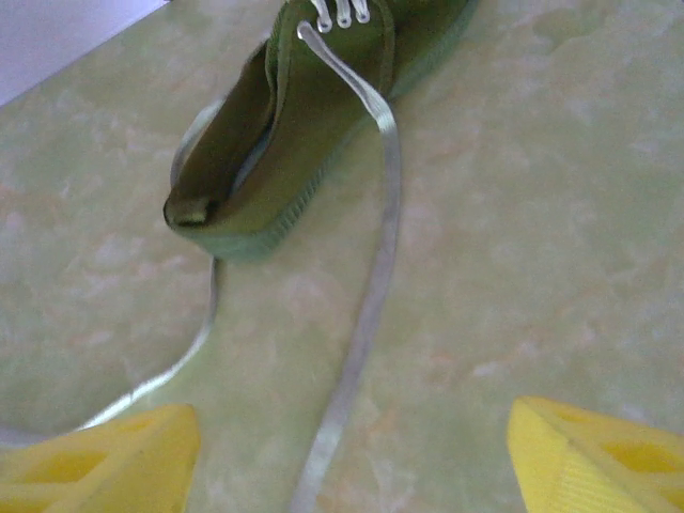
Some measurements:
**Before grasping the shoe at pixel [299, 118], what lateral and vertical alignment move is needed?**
2.6 cm to the left, 4.6 cm up

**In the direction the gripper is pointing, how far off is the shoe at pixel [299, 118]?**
~16.4 cm

